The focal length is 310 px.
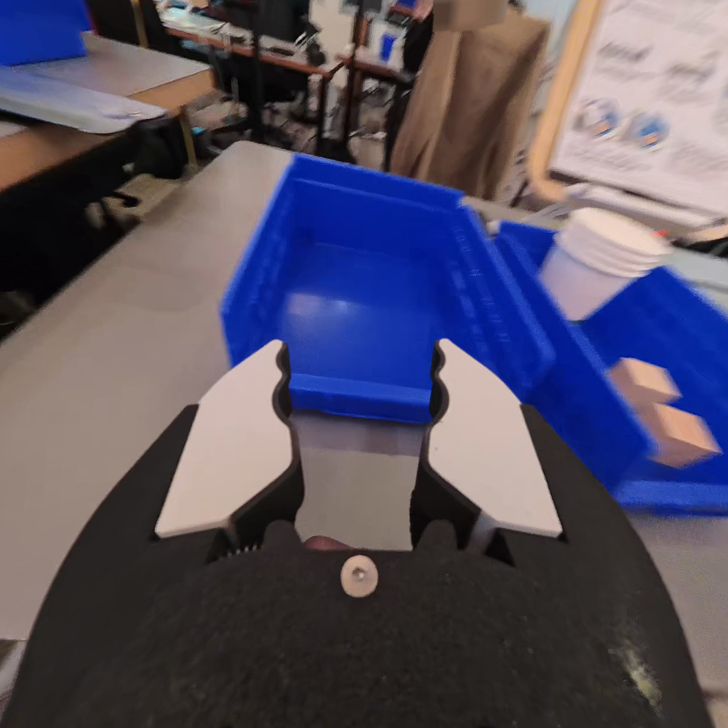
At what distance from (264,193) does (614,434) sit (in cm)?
54.7

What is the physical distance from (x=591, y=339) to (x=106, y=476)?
0.532 m

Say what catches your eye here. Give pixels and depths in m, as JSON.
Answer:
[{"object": "cups", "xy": [590, 268], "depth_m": 0.306}]

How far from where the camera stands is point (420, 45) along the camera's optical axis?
144.3 centimetres

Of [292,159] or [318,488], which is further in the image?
[292,159]

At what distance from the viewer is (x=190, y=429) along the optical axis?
0.081 meters

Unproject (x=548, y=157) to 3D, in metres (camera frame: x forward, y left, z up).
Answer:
(0.394, -0.238, 0.266)

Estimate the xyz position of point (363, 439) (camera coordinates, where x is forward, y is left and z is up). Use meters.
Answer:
(0.252, 0.001, -0.062)

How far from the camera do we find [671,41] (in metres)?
0.360

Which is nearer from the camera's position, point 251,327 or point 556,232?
point 251,327

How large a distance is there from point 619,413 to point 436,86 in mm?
1653

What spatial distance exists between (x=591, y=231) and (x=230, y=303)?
0.331 metres

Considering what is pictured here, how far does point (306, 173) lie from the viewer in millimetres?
364

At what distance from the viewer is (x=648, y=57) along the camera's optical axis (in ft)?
1.194

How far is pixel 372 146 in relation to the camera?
320.4cm

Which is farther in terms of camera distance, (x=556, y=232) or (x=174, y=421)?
(x=556, y=232)

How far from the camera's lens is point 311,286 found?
1.193 feet

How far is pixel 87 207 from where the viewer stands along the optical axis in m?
0.412
